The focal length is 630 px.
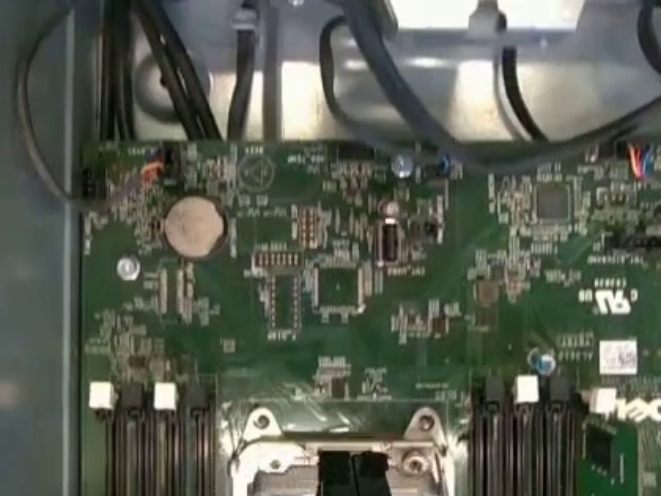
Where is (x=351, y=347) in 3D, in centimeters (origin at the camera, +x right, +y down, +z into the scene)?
(0.7, 3.4, 21.4)

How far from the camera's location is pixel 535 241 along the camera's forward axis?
0.708ft

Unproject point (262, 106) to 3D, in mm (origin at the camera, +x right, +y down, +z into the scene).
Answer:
(-25, -52, 229)

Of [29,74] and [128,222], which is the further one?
[128,222]

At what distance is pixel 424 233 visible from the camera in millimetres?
214

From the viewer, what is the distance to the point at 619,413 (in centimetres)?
21.6

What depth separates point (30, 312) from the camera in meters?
0.18

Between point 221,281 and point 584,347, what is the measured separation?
0.415ft

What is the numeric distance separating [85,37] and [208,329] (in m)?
0.11

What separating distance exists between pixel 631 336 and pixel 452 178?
82mm

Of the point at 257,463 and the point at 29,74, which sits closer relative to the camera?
the point at 29,74

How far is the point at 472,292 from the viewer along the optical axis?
215 mm

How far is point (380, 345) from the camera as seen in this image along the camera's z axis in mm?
215

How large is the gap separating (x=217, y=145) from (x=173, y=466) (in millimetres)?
110

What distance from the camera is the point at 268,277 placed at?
214 millimetres

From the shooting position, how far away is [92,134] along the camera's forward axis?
221 millimetres

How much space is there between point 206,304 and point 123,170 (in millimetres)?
55

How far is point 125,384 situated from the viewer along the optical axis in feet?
0.65

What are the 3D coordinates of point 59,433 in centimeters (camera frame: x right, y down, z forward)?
(-8.9, 6.1, 20.3)

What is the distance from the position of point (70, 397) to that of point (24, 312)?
0.04 meters
